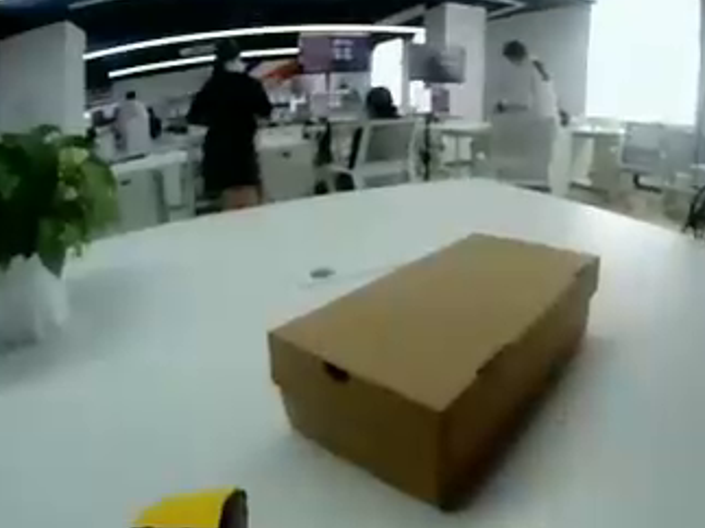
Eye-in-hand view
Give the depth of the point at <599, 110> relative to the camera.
About 4.89 m.
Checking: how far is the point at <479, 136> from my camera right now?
About 3.39 m.
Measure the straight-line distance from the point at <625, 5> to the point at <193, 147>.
About 5.09 m.
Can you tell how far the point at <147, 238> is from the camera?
About 1.04 m.
